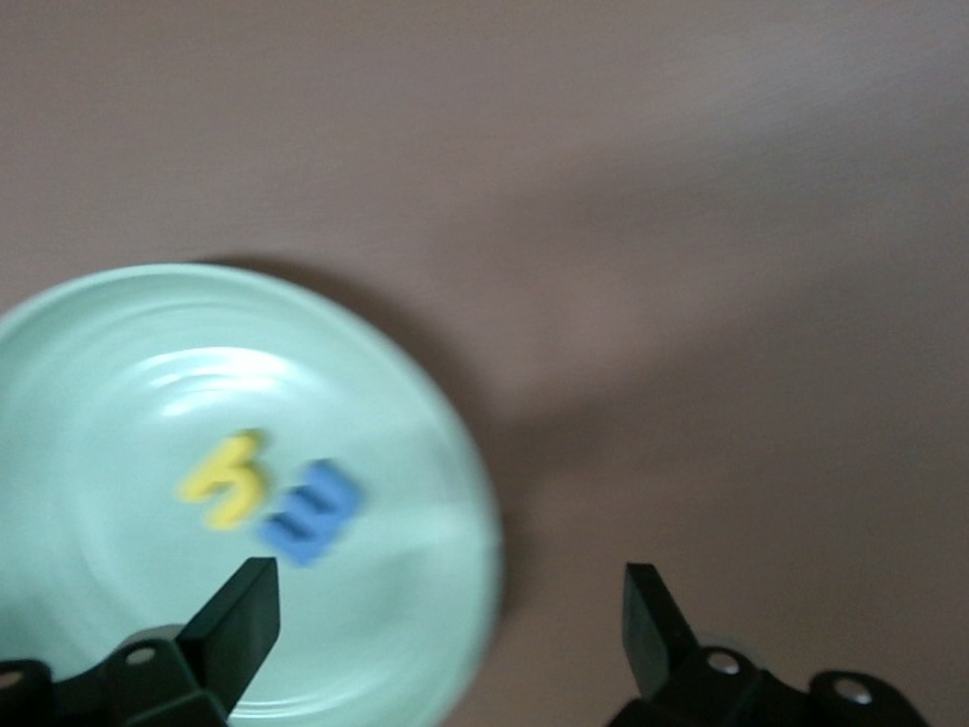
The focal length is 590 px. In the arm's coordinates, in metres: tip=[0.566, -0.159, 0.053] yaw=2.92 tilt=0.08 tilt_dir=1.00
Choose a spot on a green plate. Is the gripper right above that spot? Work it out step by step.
Green plate: at (137, 367)
Where the gripper would land: (463, 528)
Offset right in the picture ~ -0.117 m
Offset up in the picture ~ 0.058 m
Picture right, in the arm's axes = (cos(yaw), sin(yaw)) = (cos(2.92), sin(2.92)) = (-0.976, 0.220)
Picture up, in the arm's axes = (-sin(yaw), cos(yaw)) = (-0.220, -0.976)
Move = offset right * picture right + offset up * picture up = -0.117 * (-0.976, 0.220) + 0.058 * (-0.220, -0.976) = (0.101, -0.082) m
Target = tip + move = (0.566, -0.159) + (0.101, -0.082) = (0.667, -0.241) m
Length of the move = sqrt(0.101**2 + (-0.082)**2) = 0.130 m
Lined up (within 0.02 m)? 0.130 >= 0.02, so no
